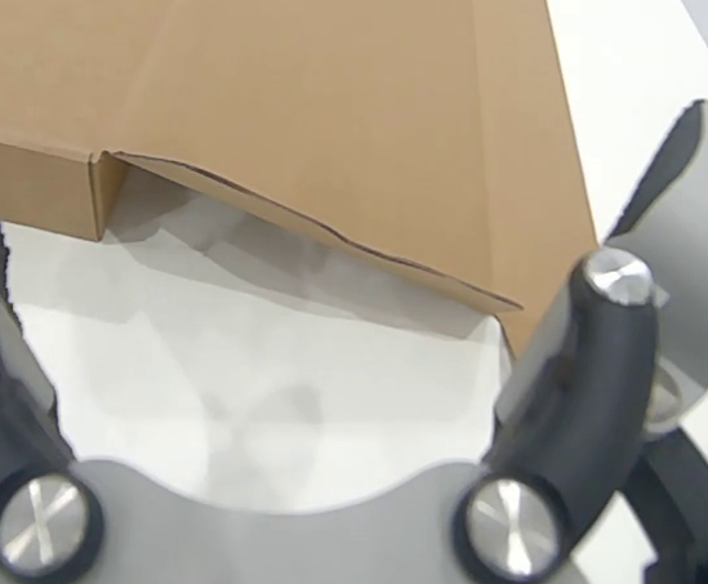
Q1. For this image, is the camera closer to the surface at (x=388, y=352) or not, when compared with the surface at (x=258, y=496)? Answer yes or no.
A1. no

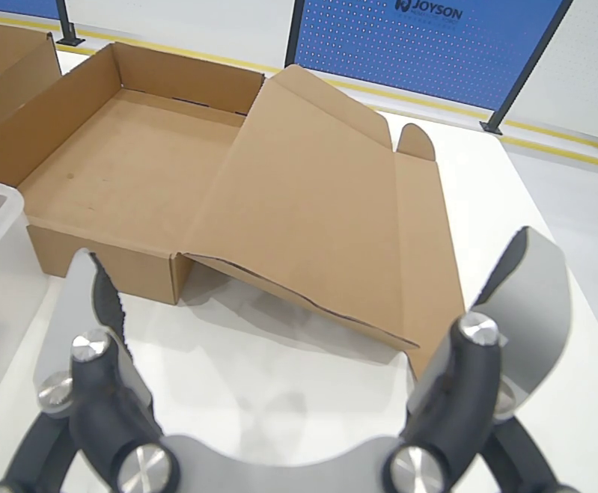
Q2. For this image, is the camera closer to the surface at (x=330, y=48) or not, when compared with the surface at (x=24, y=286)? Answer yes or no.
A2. no

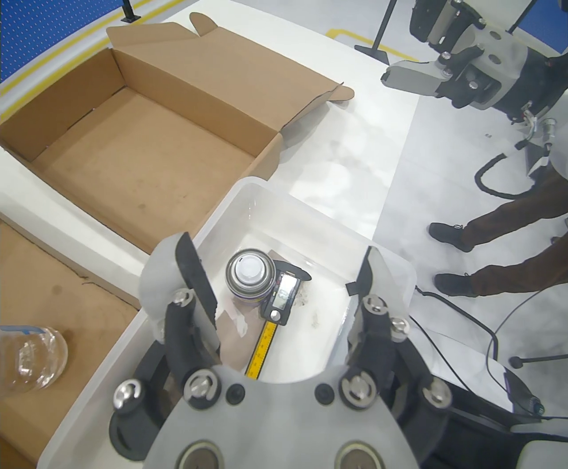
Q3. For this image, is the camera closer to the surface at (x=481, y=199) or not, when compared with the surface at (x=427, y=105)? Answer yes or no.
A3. yes

